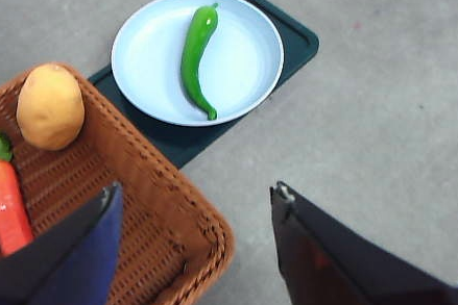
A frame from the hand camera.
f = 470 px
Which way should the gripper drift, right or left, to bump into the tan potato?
Left.
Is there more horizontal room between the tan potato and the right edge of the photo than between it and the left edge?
Yes.
